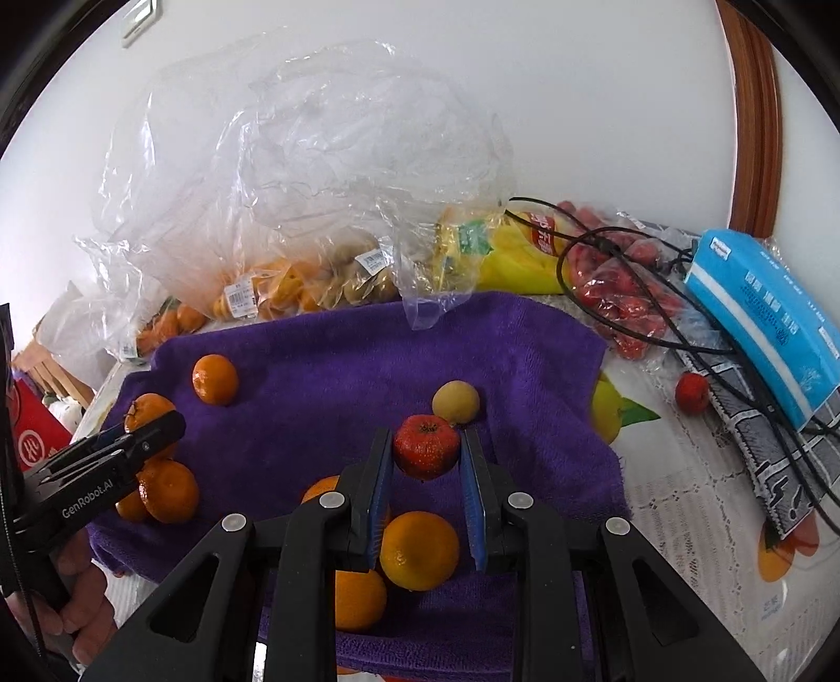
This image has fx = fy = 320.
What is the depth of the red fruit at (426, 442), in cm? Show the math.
Physical size ≈ 2.4 cm
Edge pixels: (426, 414), (426, 480)
Size in pixels = 480 - 414 = 66 px
Distance = focal length × physical size / size in pixels = 320 × 2.4 / 66 = 11.6 cm
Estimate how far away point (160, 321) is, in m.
0.30
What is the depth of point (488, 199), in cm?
18.0
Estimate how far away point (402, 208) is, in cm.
19.6
